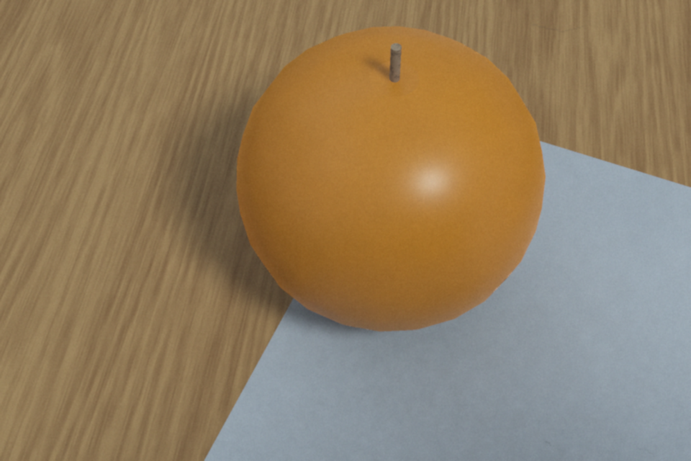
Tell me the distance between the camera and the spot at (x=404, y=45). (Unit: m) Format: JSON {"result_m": 0.235}
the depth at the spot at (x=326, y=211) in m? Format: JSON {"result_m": 0.220}
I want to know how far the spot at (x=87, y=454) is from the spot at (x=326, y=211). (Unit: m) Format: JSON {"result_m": 0.096}
